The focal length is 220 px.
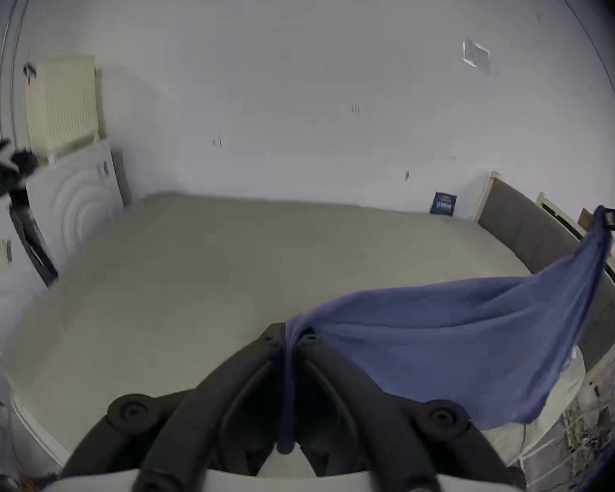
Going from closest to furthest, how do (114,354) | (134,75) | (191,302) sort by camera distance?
1. (114,354)
2. (191,302)
3. (134,75)

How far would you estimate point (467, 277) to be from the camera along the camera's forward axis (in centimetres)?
68.5

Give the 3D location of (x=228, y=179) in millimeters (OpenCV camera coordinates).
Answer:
(-394, -332, 1010)

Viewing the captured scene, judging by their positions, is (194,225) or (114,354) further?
(194,225)

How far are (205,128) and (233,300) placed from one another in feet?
2.697

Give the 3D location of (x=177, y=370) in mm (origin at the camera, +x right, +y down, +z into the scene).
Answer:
(-260, 262, 348)

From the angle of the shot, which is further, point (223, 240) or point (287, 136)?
point (287, 136)

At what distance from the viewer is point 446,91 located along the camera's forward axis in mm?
764

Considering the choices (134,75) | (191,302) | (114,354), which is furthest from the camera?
(134,75)

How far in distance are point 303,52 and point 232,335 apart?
1.062 meters

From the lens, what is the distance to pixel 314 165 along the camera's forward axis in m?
0.991

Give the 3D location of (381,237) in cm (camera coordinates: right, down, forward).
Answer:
(30.2, -3.1, 85.5)

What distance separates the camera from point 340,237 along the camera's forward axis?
82.7 cm

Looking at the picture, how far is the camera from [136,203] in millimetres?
873

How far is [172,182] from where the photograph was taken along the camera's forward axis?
0.995 meters

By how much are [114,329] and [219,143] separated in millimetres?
884

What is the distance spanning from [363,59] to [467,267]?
38.51 inches

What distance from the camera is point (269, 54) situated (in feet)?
2.231

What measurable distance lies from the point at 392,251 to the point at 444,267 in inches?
8.47

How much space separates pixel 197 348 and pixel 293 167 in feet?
2.818

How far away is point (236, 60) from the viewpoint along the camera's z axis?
2.239 ft

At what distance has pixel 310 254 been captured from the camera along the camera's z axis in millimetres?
722

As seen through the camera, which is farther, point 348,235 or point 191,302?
point 348,235
